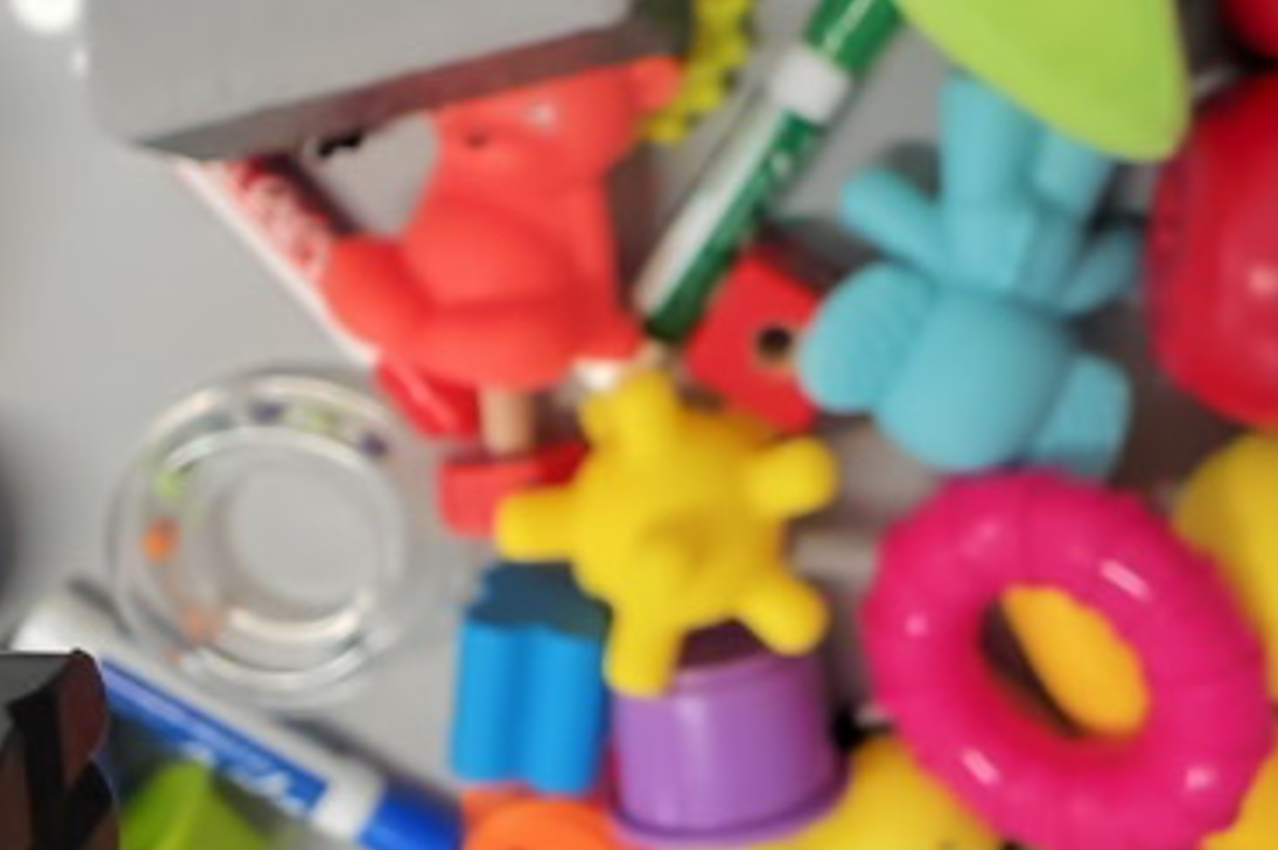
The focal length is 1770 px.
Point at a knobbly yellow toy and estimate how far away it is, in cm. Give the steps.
Location: (681, 501)
Opposite edges: (586, 408), (790, 652)
Size in pixels = √((790 − 586)² + (652 − 408)²) = 318 px
True size ≈ 7.2 cm
Depth = focal length × true size / size in pixels = 1770 × 7.2 / 318 = 40.1 cm
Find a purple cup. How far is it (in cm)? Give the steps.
Location: (726, 764)
Opposite edges: (720, 628), (733, 848)
Size in pixels = √((733 − 720)² + (848 − 628)²) = 220 px
True size ≈ 4.7 cm
Depth = focal length × true size / size in pixels = 1770 × 4.7 / 220 = 37.8 cm
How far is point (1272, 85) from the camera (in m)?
0.360
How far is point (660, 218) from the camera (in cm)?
41.0
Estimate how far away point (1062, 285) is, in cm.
38.6
